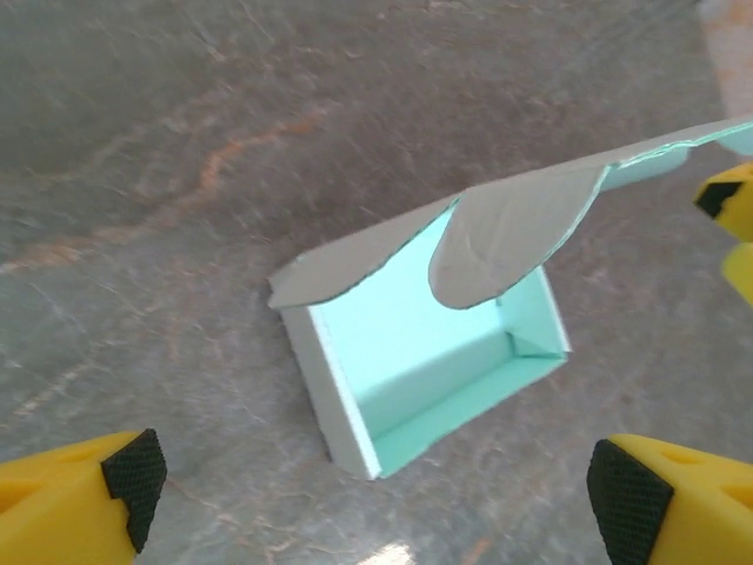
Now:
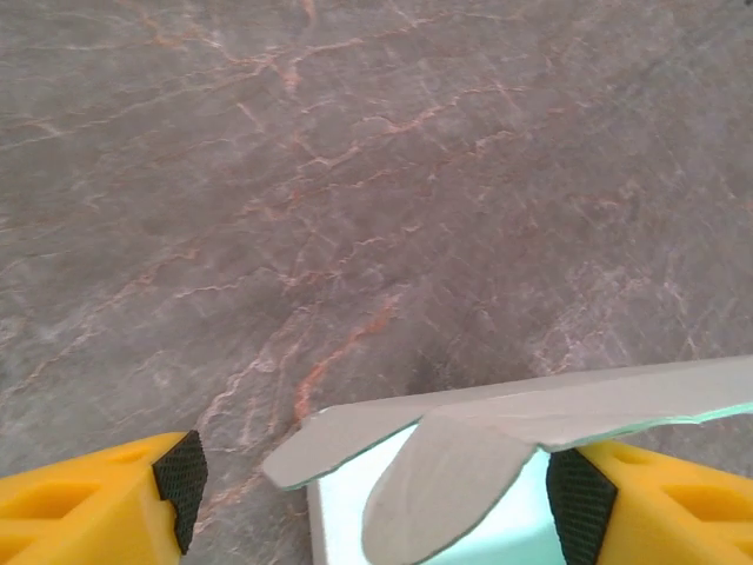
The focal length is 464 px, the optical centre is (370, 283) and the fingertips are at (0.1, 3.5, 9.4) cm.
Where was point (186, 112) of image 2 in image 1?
out of view
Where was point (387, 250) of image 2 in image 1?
[324, 65]
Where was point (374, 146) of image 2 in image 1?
out of view
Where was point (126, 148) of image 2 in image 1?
out of view
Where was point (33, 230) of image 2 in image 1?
out of view
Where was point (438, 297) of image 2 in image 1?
[365, 124]
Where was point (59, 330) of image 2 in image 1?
out of view
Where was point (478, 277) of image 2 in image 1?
[408, 121]
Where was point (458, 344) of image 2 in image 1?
[377, 172]
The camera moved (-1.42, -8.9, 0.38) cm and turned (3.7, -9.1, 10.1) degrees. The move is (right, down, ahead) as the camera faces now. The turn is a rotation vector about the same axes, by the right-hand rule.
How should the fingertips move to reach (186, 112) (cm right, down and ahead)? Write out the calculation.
Match in image 1: out of view, so can't triangulate
Estimated depth: about 26.4 cm
Right of the camera = (x - centre x) * depth / focal length = (186 - 370) * 26.4 / 464 = -10.5 cm
Down from the camera = (y - centre y) * depth / focal length = (112 - 283) * 26.4 / 464 = -9.7 cm
From the fingertips = (right, down, depth) - fingertips = (-10.5, -9.7, 26.4) - (0.1, 3.5, 9.4) = (-10.6, -13.2, 17.0) cm
If I closed now, would that point be between the fingertips? no
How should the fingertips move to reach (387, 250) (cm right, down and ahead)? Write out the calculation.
Match in image 1: (324, 65)
Lens distortion: small
With the camera's turn undone = (324, 65) rotated by (-3.7, 9.1, -10.1) degrees = (364, 107)
Shift in y = 107 - 250 = -143 px
Pixels from centre = 107 - 283 = -176 px
Depth = (focal length * move down - pixels from centre * move ahead) / shift = (464 * (-8.9) - (-176) * 0.38) / (-143) = (-4129.6 - (-66.88)) / (-143) = -4062.72 / (-143) = 28.4 cm
Right of the camera = (x - centre x) * depth / focal length = (387 - 370) * 28.4 / 464 = 1.0 cm
Down from the camera = (y - centre y) * depth / focal length = (250 - 283) * 28.4 / 464 = -2.0 cm
From the fingertips = (right, down, depth) - fingertips = (1.0, -2.0, 28.4) - (0.1, 3.5, 9.4) = (0.9, -5.5, 19.0) cm
If I closed now, would that point be between the fingertips? no
